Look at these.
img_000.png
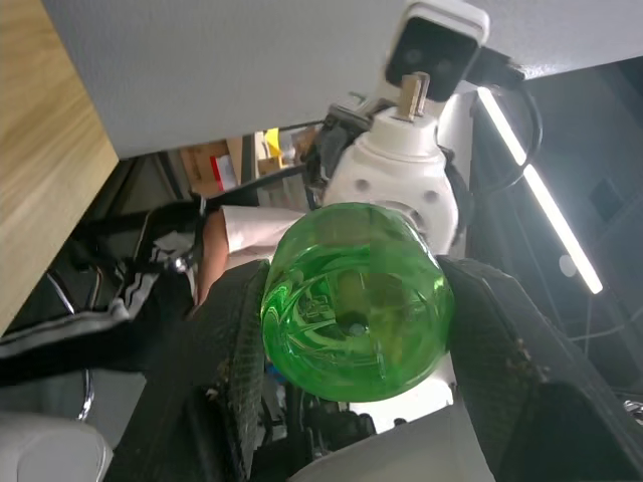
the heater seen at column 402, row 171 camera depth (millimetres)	144
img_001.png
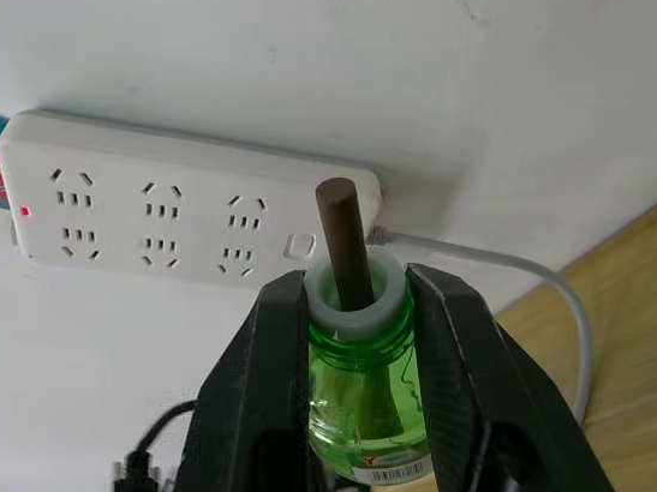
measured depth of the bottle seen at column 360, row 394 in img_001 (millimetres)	98
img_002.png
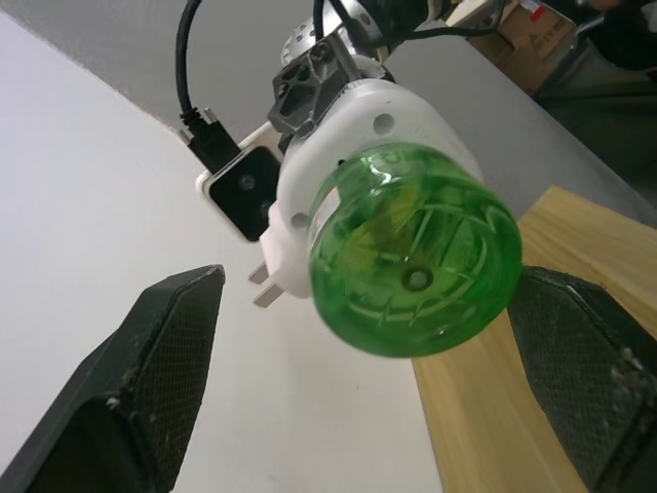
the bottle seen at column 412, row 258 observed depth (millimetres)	85
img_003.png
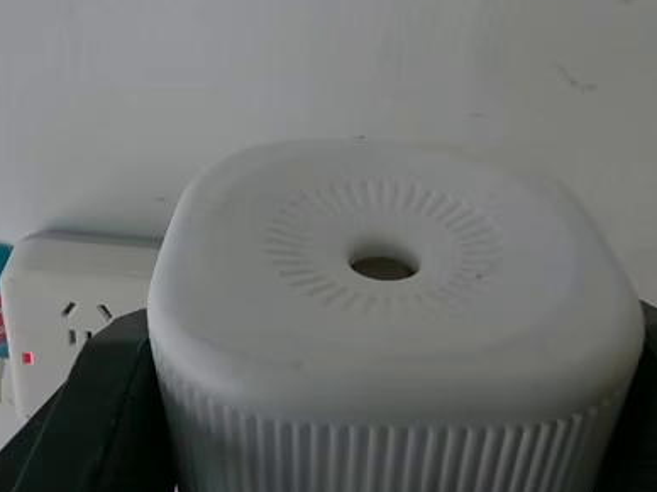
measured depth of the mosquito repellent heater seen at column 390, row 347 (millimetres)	66
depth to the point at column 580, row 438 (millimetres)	69
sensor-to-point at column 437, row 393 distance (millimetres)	64
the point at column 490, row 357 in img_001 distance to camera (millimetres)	68
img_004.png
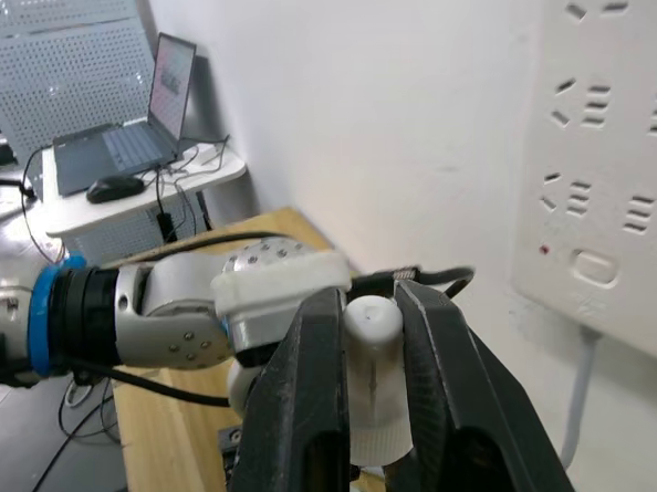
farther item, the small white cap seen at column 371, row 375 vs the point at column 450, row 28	point at column 450, row 28
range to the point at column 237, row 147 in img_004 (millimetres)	969
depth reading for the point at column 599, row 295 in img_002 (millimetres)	73
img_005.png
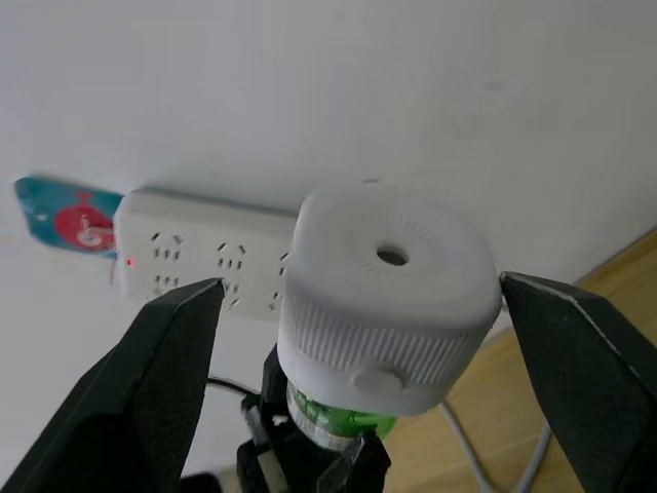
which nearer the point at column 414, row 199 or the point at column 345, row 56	point at column 414, row 199
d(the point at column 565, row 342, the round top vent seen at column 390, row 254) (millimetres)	41
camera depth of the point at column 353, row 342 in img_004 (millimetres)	89
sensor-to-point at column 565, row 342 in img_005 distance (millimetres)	74
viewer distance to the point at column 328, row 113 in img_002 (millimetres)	128
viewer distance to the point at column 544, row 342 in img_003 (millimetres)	68
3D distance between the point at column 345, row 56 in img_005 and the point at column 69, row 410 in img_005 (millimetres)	194
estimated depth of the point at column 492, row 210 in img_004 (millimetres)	311
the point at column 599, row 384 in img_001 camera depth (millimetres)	302
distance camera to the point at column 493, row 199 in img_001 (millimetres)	294
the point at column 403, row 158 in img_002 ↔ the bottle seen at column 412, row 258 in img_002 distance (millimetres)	25
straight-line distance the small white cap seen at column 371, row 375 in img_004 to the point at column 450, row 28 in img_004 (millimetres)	277
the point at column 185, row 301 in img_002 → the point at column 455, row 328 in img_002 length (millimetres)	58
